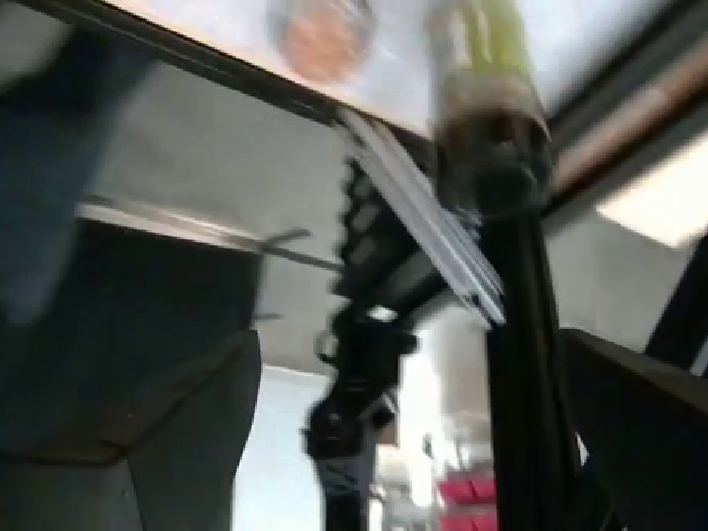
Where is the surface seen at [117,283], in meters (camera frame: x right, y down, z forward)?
(-0.887, 0.070, 1.814)

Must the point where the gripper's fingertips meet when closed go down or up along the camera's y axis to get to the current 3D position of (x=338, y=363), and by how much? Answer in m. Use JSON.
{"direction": "down", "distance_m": 0.085}

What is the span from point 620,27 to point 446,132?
0.119 m

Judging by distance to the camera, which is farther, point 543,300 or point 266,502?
point 266,502

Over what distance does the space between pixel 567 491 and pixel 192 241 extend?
1.844 metres

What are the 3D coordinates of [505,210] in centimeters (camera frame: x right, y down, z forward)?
(6.0, -2.2, 18.8)

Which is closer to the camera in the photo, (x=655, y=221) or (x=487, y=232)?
(x=487, y=232)

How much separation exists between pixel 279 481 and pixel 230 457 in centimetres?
308.4

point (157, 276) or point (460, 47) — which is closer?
point (460, 47)

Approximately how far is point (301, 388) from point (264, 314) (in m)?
0.941

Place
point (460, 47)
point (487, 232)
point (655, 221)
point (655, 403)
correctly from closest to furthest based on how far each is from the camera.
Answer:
point (655, 403), point (460, 47), point (487, 232), point (655, 221)

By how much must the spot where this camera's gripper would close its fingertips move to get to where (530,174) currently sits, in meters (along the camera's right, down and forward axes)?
(0.051, -0.052, 0.065)

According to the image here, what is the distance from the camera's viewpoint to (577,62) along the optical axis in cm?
24.3

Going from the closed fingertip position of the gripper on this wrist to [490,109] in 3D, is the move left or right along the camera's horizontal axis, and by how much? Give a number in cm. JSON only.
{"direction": "right", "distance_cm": 3.6}

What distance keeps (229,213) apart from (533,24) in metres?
1.466

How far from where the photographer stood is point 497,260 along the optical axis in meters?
0.291

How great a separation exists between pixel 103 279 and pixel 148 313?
0.202m

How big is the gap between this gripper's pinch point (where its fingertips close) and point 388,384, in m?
0.386

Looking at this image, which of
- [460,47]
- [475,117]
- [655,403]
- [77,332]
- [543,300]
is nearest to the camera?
[655,403]

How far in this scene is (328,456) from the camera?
0.439 m

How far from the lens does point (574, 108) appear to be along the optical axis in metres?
0.261

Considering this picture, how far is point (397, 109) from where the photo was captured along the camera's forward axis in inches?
11.08

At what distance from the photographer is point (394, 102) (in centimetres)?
27.7

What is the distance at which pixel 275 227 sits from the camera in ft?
5.465

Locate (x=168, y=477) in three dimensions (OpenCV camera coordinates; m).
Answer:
(-0.026, 0.030, 0.068)

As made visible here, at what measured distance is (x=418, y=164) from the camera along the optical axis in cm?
29.9

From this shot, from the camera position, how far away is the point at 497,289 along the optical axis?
0.283 meters
